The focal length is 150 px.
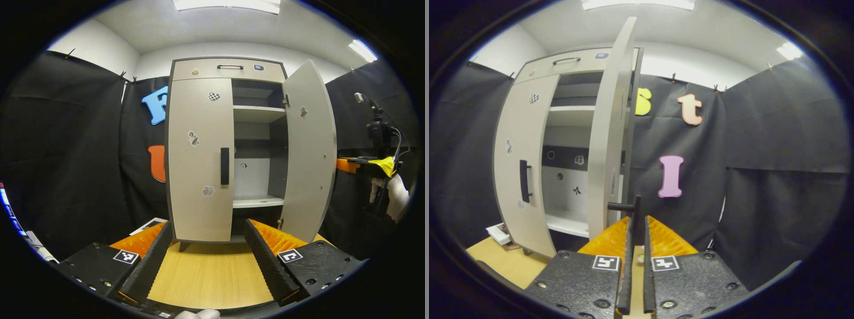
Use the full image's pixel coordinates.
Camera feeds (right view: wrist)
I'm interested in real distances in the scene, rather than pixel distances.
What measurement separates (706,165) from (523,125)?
3.534 feet

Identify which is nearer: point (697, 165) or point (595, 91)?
point (595, 91)

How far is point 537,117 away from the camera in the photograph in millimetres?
334

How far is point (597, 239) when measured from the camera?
90 mm

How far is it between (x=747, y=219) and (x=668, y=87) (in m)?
1.287

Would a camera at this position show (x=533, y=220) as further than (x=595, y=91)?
No

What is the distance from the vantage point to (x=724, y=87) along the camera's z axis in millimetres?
1084

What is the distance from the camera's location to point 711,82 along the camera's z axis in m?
1.060

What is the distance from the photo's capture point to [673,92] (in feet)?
3.330

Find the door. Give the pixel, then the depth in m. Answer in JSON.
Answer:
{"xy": [606, 146], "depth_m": 0.117}

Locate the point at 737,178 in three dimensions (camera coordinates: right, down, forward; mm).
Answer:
(721, 150, 874)

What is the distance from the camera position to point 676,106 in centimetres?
98.9

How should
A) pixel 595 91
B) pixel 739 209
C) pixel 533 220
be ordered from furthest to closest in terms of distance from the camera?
pixel 739 209 → pixel 595 91 → pixel 533 220

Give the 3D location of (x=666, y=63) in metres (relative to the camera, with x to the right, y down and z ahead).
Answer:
(0.245, -1.022, 1.026)

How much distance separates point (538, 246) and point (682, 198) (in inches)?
35.41

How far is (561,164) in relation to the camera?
0.656m

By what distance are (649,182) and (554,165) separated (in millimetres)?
596

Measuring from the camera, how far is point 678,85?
3.344 feet
